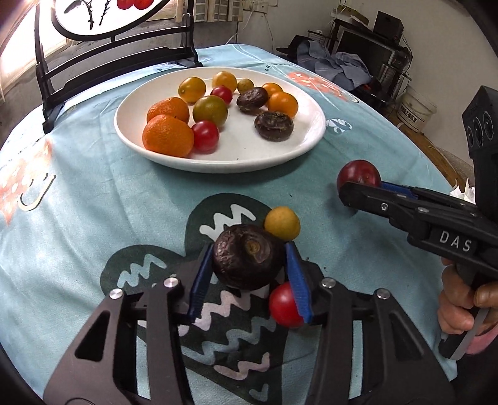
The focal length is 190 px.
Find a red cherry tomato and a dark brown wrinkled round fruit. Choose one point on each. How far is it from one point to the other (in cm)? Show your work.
Red cherry tomato: at (284, 312), depth ≈ 9.3 cm
Dark brown wrinkled round fruit: at (248, 255), depth ≈ 10.8 cm
Gap across the image ≈ 3.8 cm
Depth gap = 10.8 - 9.3 = 1.5 cm
Straight-line distance = √(gap across the image² + depth gap²) = √(3.8² + 1.5²) = 4.1 cm
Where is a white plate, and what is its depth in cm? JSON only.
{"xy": [242, 151], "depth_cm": 18.7}
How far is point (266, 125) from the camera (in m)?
0.193
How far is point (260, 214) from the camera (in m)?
0.152
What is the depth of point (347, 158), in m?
0.216
